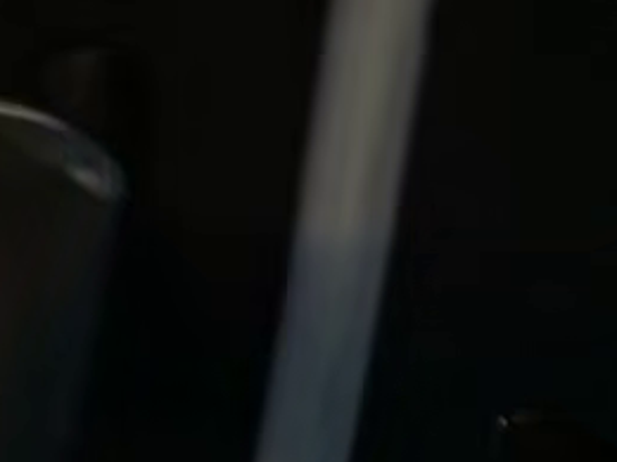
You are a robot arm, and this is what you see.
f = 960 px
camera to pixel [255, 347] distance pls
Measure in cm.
about 65.5cm

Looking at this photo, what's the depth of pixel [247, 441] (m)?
about 0.670m

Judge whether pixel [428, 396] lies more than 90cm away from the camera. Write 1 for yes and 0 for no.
0

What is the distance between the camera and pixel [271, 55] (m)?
about 0.613m

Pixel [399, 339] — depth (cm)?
about 67.1cm

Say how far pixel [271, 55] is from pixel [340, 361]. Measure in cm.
about 21.1cm

